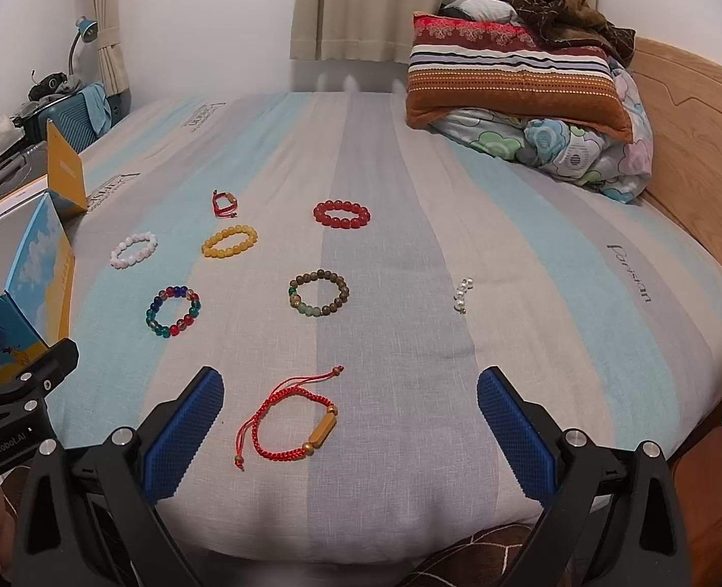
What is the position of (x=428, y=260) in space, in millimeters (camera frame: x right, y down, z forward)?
(81, -40, 372)

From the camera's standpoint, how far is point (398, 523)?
170 mm

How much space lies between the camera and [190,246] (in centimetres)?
36.0

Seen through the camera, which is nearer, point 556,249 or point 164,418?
point 164,418

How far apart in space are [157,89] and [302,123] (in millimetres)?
866

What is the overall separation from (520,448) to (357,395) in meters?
0.179

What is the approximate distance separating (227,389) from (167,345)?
0.272 feet

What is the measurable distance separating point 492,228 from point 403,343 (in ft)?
0.894

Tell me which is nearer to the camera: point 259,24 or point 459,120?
point 459,120

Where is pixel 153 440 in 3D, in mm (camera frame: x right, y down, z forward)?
(-53, 38, 61)

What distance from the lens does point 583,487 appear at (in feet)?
0.151

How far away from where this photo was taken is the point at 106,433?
0.183 metres

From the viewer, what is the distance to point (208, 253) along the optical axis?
34.5 centimetres

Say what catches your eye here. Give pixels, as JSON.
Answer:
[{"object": "red cord bracelet", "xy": [290, 423]}]

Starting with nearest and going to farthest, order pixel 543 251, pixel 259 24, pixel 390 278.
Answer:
pixel 390 278
pixel 543 251
pixel 259 24

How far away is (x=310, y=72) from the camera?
3.392ft

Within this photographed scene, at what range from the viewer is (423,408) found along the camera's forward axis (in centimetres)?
23.7

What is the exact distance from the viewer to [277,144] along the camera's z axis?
0.679 meters
